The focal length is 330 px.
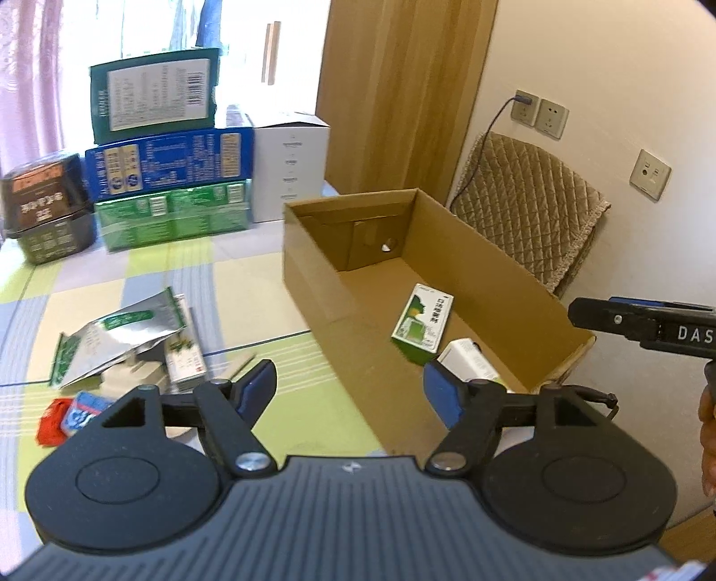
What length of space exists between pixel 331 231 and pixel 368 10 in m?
0.549

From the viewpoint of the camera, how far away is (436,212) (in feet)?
1.529

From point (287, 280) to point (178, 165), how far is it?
25.4 cm

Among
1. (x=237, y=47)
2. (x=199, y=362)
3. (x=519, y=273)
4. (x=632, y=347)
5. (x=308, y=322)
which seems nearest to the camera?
(x=199, y=362)

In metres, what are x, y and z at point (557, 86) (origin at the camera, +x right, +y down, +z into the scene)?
(0.512, -0.496, 0.608)

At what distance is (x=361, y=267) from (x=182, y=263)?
0.287m

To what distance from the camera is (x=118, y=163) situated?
15.43 inches

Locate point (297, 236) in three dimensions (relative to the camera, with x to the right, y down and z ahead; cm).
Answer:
(-6.3, -5.6, 37.7)

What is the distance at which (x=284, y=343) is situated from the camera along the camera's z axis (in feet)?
1.308

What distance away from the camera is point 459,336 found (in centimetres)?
44.5

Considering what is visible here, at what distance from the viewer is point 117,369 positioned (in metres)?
0.273

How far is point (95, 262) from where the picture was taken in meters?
0.441

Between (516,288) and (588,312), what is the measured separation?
0.595 feet

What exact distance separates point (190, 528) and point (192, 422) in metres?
0.053

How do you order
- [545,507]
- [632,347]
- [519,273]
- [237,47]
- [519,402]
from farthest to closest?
1. [237,47]
2. [632,347]
3. [519,273]
4. [519,402]
5. [545,507]

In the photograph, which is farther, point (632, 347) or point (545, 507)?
point (632, 347)

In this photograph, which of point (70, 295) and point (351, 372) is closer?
point (351, 372)

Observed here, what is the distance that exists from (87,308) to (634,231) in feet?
3.400

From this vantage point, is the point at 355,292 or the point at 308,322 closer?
the point at 308,322

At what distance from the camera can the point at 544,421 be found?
0.233 ft

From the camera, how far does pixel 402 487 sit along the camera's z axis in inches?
2.10

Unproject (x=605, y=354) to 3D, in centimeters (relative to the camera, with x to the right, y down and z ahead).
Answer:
(64.2, 17.5, 66.0)

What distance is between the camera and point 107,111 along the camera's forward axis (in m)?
0.333
